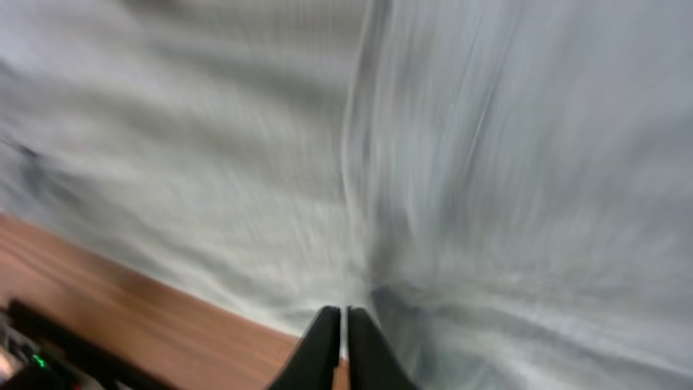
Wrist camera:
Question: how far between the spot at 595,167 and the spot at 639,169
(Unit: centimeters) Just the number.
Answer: 0.9

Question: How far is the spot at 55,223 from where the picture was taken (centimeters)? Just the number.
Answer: 26.2

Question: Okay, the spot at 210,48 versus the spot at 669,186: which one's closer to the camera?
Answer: spot at 669,186

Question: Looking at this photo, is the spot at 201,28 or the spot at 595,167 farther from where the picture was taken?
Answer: spot at 201,28

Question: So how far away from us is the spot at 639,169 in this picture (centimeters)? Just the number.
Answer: 8.5

